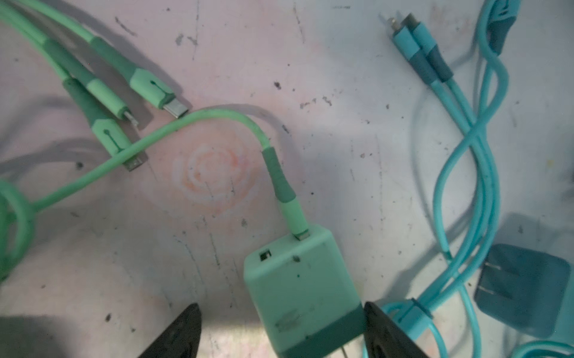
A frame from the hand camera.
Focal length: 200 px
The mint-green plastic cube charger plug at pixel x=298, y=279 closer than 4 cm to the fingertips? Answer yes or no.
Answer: Yes.
